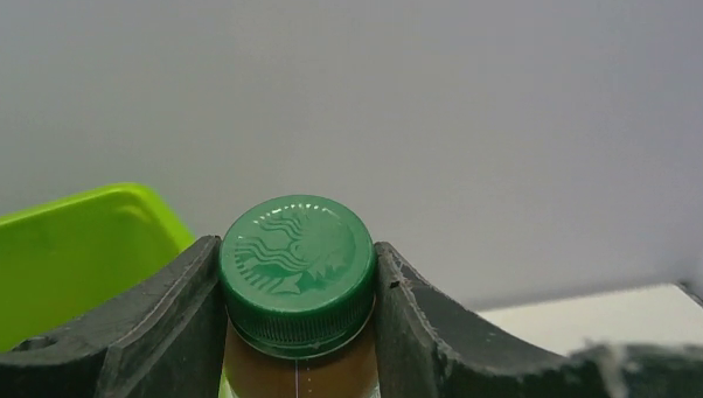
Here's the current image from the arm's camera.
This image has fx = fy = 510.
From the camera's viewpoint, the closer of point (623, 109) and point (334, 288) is point (334, 288).
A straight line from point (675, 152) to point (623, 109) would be 0.144 m long.
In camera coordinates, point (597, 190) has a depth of 0.845 m.
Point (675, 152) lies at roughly 0.838 m from the camera.
